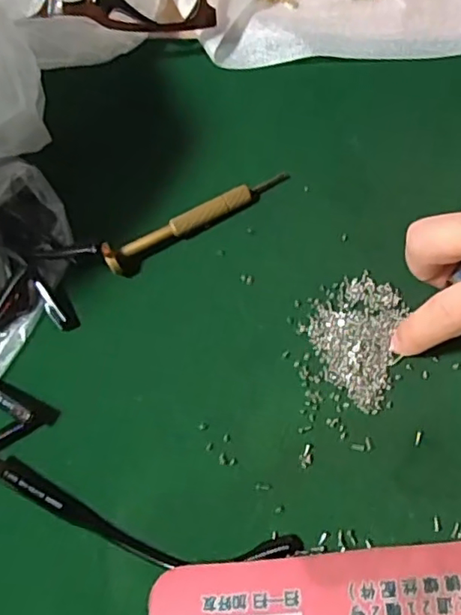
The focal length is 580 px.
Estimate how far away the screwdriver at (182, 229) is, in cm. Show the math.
Opposite edges: (102, 256), (288, 177)
Real size across the line of sight ≈ 9.6 cm
Apparent size = √((288 - 102)² + (256 - 177)²) = 202 px
Distance = focal length · real size / apparent size = 580 · 9.6 / 202 = 27.6 cm
